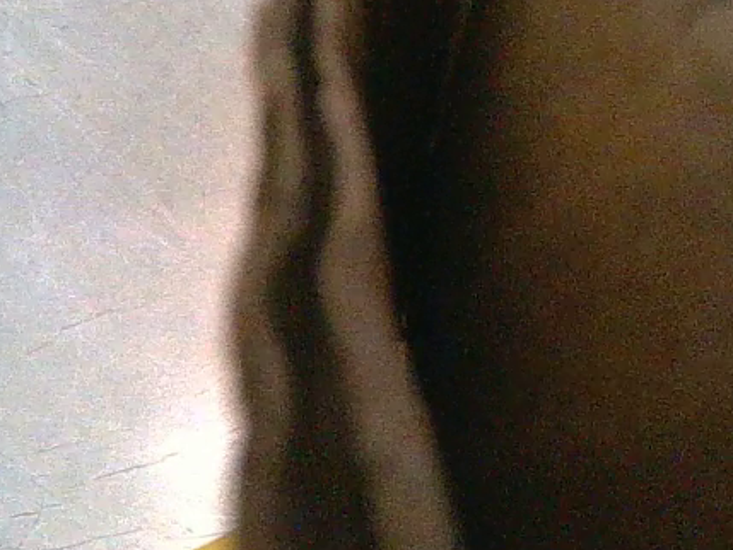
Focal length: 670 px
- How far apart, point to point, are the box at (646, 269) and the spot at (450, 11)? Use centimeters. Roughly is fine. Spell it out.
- Seven centimetres
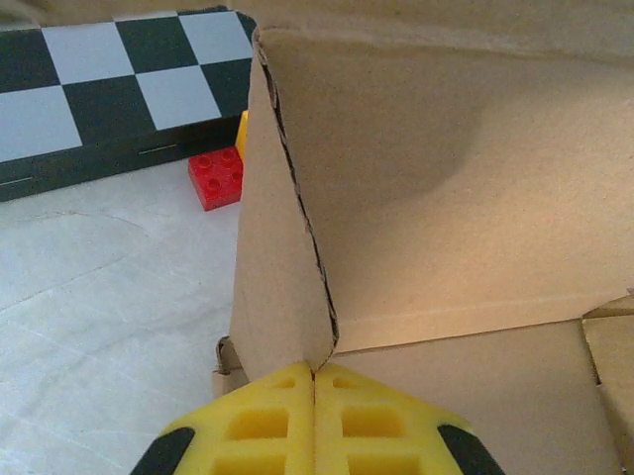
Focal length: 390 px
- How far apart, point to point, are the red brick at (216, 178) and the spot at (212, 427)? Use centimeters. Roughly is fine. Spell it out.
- Twenty centimetres
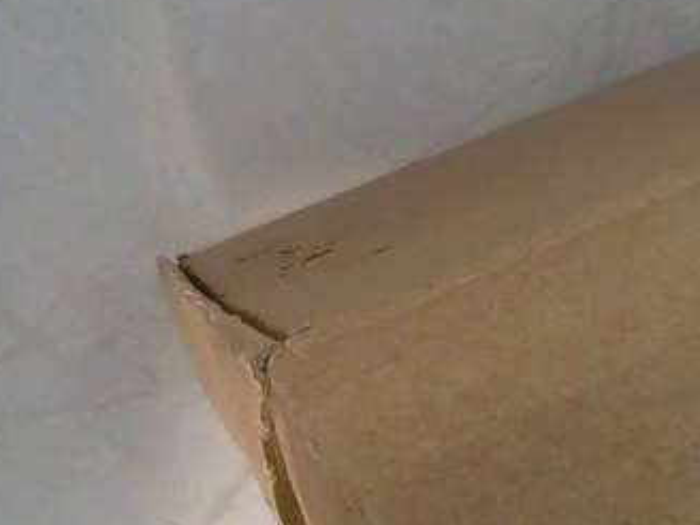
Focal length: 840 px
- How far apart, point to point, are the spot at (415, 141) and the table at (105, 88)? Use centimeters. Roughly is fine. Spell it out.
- Ten centimetres
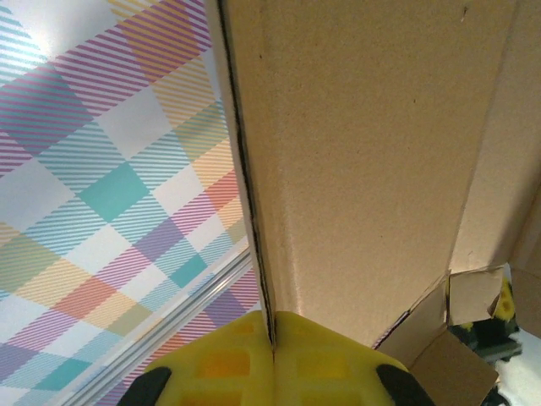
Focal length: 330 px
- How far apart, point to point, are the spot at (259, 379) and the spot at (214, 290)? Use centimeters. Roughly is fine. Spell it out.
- Ninety-one centimetres
